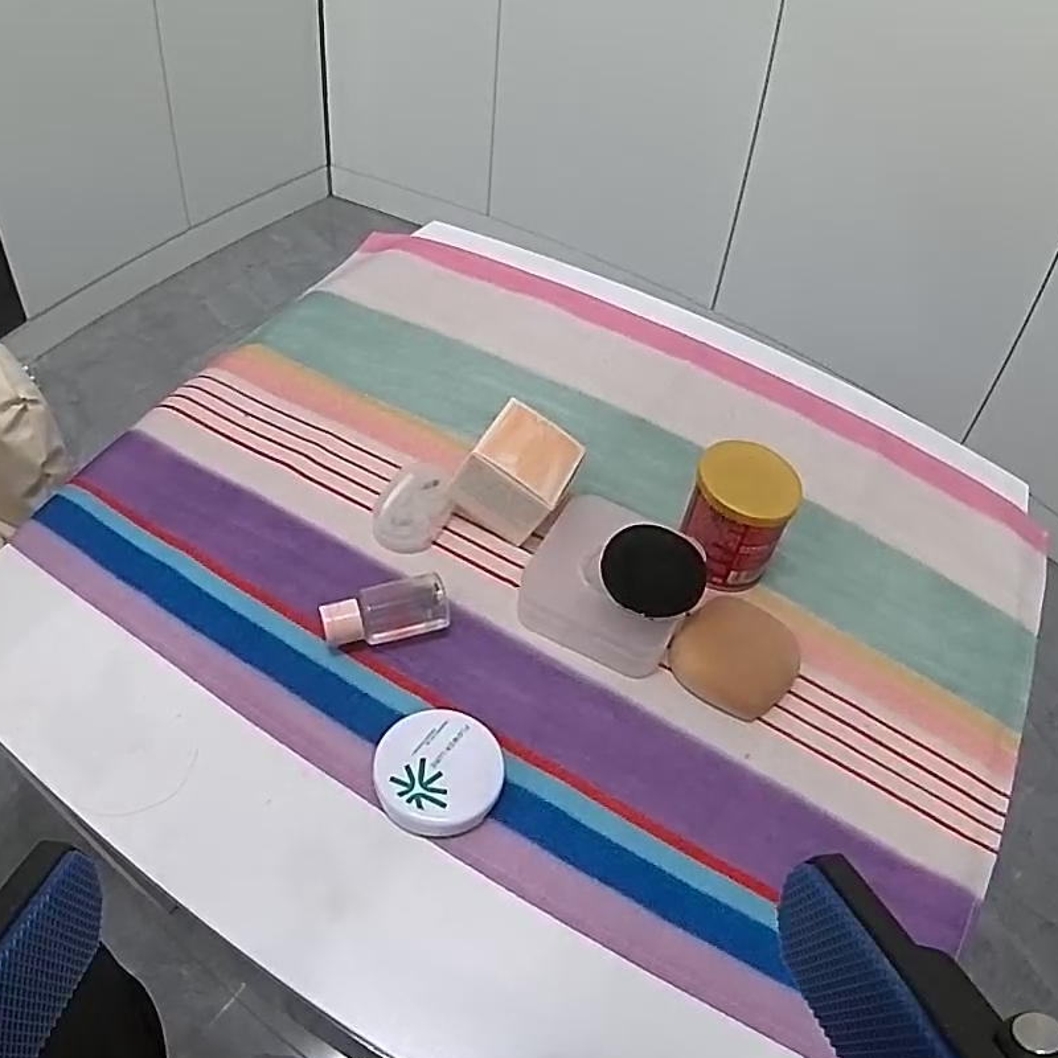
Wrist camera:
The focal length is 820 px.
Would the yellow lid near x=739, y=515 sit on the left once the photo is rotated through 180 degrees? -> yes
In this frame rotated by 180 degrees, is the black puff near x=651, y=574 to the left or right of the round white compact near x=439, y=773? -> left
If pixel rows were numbered from the bottom of the photo upward, which of the yellow lid near x=739, y=515 or the round white compact near x=439, y=773 would sit on a lower-numbered row? -> the round white compact
If things can only be pushed rightward in the camera's view, which of the round white compact near x=439, y=773 or the black puff near x=651, y=574 should be pushed to widen the gap between them? -> the black puff
